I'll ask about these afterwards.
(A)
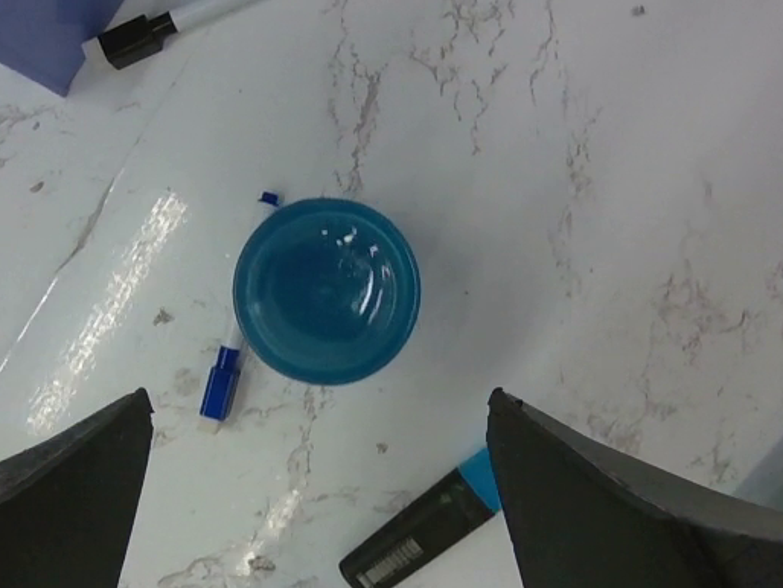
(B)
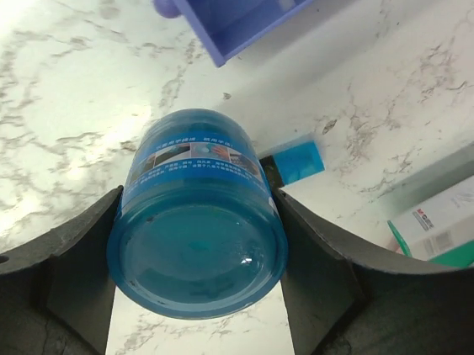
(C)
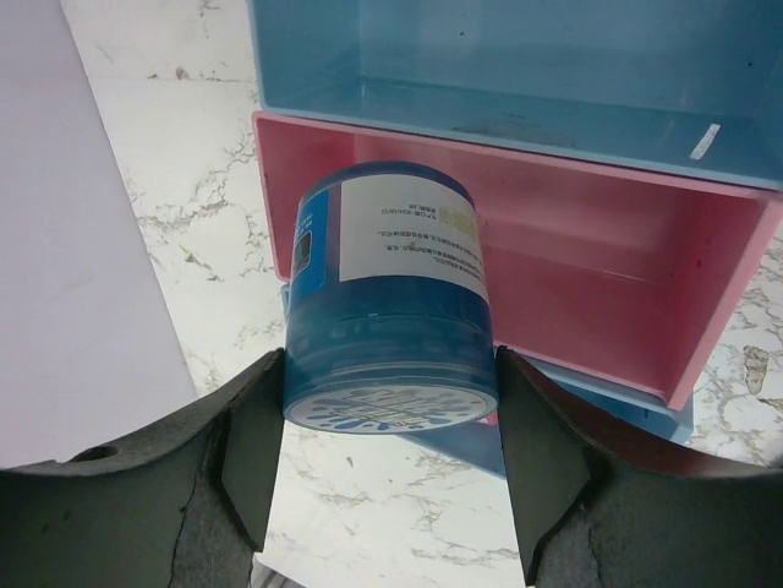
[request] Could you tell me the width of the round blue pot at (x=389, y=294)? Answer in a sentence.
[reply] I'd put it at 57 mm.
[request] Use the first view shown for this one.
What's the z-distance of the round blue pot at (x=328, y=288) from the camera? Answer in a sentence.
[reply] It's roughly 202 mm from the lens.
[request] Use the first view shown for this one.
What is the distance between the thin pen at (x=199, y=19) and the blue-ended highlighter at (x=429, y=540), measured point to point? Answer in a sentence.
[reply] My estimate is 253 mm.
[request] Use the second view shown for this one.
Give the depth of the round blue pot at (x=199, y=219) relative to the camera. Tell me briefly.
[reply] Roughly 103 mm from the viewpoint.
